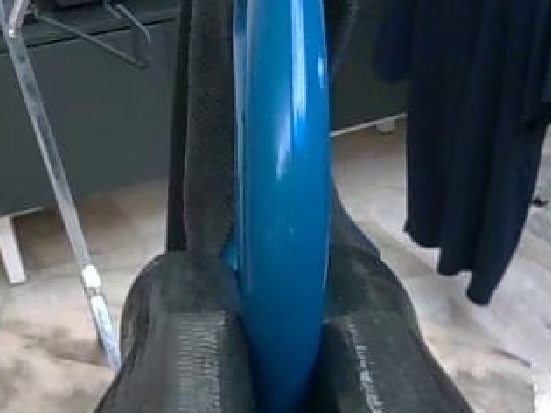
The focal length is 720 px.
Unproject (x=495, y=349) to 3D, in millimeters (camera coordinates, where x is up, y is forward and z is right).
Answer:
(-250, 1251, 382)

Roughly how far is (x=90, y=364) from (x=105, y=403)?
1.26m

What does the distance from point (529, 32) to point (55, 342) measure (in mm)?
970

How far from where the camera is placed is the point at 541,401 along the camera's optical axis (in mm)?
1146

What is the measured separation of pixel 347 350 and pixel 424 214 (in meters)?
1.25

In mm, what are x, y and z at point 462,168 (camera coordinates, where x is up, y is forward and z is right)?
(60, 1174, 301)

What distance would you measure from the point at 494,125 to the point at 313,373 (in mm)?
1116

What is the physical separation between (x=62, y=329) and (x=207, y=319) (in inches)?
53.48

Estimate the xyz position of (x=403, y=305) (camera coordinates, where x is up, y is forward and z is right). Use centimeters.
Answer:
(-1.1, 8.0, 1.4)

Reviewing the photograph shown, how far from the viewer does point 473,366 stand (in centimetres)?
121.5

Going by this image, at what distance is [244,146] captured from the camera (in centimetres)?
7.6

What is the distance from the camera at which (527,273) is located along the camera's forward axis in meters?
1.44

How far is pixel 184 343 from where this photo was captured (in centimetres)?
6.6

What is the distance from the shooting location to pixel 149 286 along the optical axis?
79 millimetres

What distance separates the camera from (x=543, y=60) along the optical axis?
1.03 m

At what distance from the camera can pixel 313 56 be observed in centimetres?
7.6

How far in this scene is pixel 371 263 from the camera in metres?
0.09
